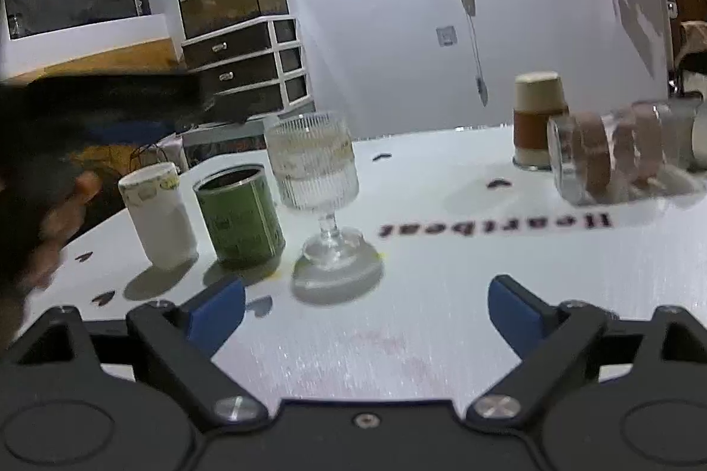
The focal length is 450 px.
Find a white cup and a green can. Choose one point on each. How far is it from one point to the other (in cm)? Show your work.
White cup: pixel (150, 191), depth ~ 39.5 cm
Green can: pixel (233, 197), depth ~ 38.5 cm
Gap in the image plane ~ 9.1 cm
Depth gap = 39.5 - 38.5 = 1.0 cm
Straight-line distance = sqrt(gap in the image plane**2 + depth gap**2) = sqrt(9.1**2 + 1.0**2) = 9.2 cm
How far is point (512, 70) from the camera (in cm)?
122.2
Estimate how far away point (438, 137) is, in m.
0.699
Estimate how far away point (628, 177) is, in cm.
38.2
